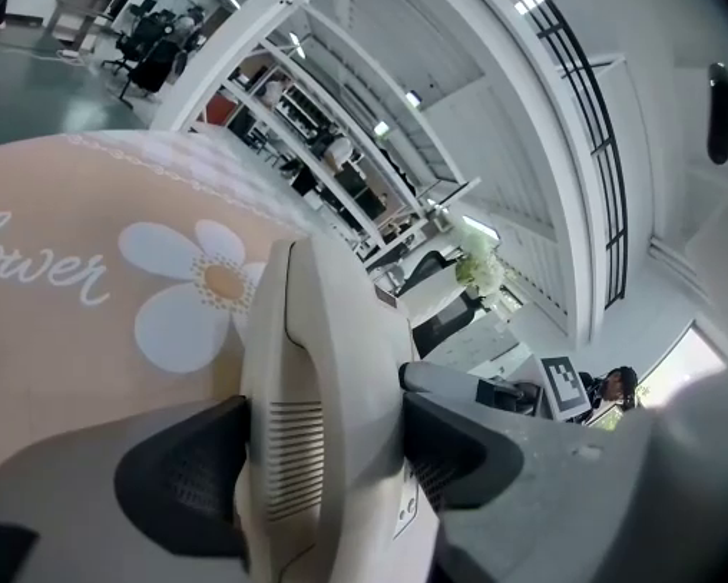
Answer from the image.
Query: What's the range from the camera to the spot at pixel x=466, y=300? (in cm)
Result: 117.6 cm
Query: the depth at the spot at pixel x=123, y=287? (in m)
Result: 0.086 m
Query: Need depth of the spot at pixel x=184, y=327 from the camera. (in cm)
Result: 11.3 cm
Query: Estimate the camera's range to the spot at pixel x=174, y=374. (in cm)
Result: 9.2 cm
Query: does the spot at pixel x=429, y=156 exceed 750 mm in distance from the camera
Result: yes
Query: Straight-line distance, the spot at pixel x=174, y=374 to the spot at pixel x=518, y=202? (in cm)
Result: 368.6 cm
